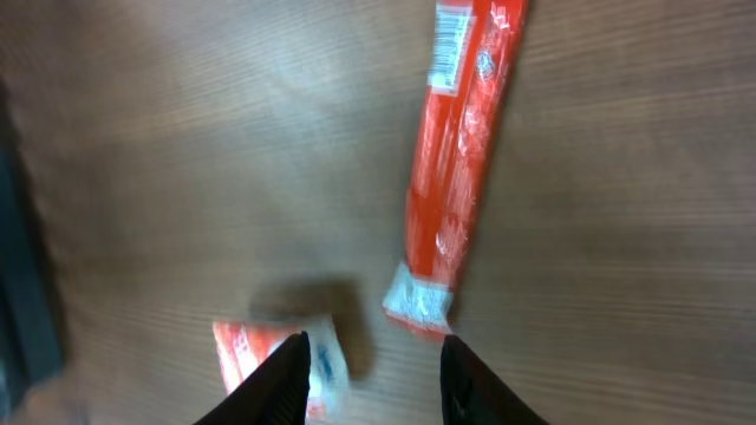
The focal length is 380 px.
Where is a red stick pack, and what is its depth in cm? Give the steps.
Position in the image: (478, 24)
Endpoints: (415, 156), (485, 169)
Size in pixels = sqrt((485 - 415)**2 + (169 - 156)**2) = 71 px
Physical size ~ 3.0 cm
Depth = focal length * physical size / size in pixels = 380 * 3.0 / 71 = 16.1 cm
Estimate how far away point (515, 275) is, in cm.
17.0
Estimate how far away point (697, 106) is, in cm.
13.2
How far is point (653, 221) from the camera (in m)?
0.144
